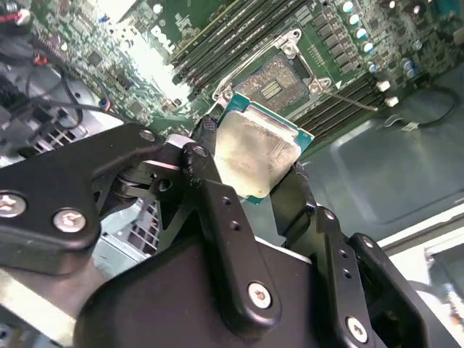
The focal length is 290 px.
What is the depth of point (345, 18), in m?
0.248
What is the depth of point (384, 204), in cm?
22.4
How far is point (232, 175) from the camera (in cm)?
15.0
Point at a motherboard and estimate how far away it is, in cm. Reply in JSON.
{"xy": [322, 63], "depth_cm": 27.1}
